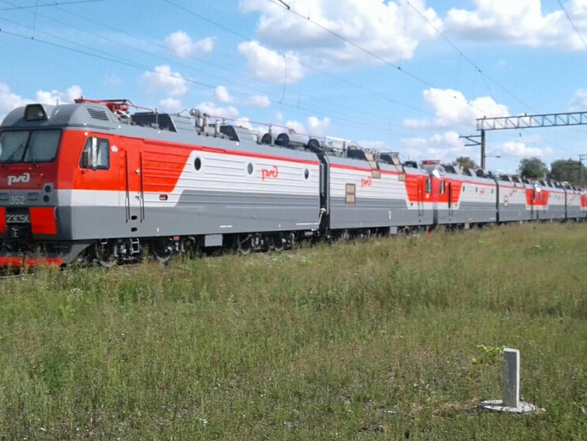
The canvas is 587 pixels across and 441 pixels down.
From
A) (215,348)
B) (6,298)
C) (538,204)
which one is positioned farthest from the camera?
(538,204)

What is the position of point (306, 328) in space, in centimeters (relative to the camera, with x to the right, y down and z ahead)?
(17, 142, 998)

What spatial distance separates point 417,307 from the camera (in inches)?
473

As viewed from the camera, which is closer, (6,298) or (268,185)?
(6,298)

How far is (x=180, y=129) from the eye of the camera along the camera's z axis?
18141mm

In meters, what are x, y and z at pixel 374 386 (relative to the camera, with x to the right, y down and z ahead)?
(0.78, 1.61, 7.32)

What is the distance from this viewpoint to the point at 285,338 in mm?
9327

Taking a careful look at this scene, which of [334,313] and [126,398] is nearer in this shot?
[126,398]

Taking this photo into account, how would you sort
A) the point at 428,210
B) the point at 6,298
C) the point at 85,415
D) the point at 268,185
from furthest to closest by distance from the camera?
1. the point at 428,210
2. the point at 268,185
3. the point at 6,298
4. the point at 85,415

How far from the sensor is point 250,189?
67.7 feet

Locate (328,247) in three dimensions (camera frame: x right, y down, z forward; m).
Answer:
(1.06, 0.82, 23.20)

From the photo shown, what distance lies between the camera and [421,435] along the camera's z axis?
5.83 m

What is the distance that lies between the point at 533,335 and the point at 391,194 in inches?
826

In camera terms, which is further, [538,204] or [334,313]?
[538,204]

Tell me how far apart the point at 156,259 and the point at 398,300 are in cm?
662

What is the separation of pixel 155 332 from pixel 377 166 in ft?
69.1

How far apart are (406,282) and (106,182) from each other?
6.26 m

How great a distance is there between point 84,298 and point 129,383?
15.6 feet

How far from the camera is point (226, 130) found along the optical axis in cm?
2053

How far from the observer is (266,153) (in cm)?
2161

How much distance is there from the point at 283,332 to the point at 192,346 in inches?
56.8

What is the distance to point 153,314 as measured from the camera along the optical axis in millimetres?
10679

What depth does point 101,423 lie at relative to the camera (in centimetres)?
622
